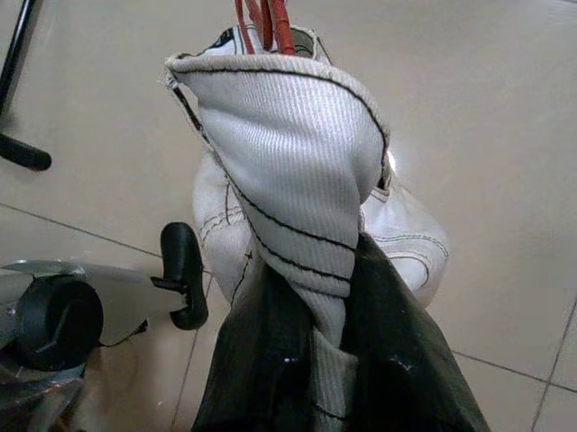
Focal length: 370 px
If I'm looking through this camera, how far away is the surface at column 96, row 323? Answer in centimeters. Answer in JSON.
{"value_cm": 37.0}

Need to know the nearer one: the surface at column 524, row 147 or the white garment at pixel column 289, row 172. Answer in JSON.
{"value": "white garment at pixel column 289, row 172"}

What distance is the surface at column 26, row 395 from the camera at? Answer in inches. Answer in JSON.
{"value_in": 23.5}

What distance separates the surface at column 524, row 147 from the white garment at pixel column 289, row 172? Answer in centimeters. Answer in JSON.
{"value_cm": 65.3}

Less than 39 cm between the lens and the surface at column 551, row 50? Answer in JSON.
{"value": false}

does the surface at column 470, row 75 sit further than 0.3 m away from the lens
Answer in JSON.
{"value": true}

